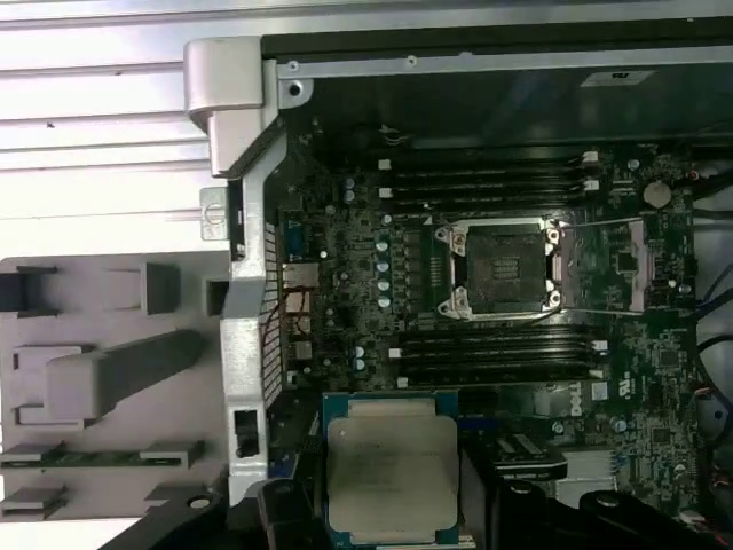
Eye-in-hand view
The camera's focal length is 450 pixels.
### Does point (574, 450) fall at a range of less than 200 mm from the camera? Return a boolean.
false

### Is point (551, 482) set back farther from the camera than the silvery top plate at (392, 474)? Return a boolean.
true

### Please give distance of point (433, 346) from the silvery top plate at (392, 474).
around 203 mm

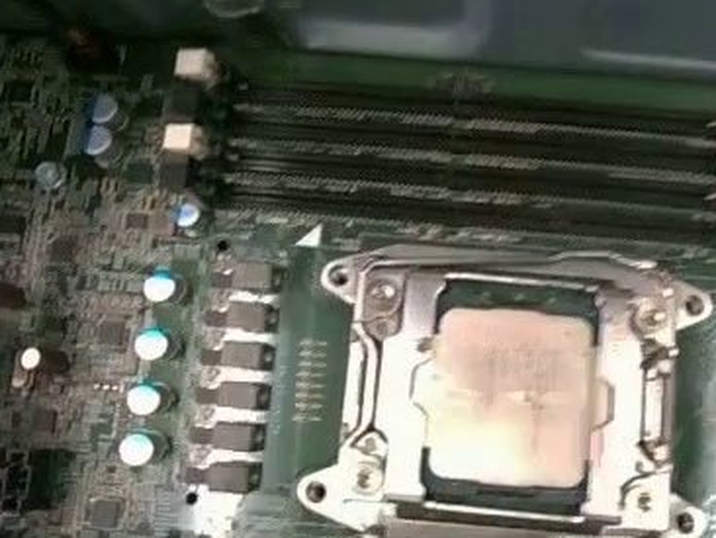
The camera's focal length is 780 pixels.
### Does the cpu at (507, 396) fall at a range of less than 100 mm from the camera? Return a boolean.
false

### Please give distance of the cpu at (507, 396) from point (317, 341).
around 53 mm

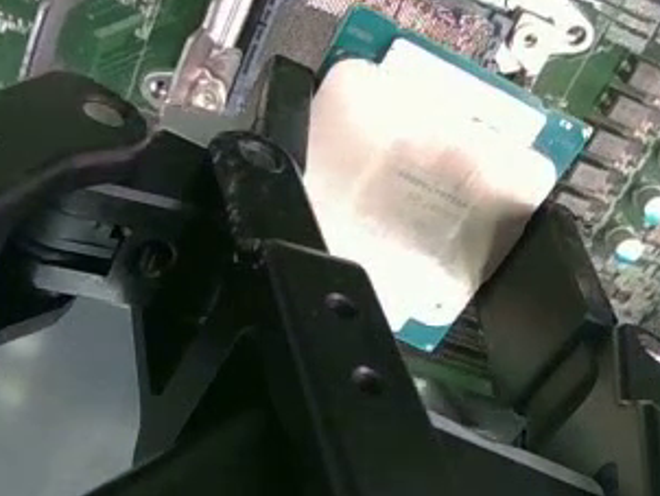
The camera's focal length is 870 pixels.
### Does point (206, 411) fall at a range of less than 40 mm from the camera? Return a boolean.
false

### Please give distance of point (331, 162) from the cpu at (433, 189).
around 18 mm

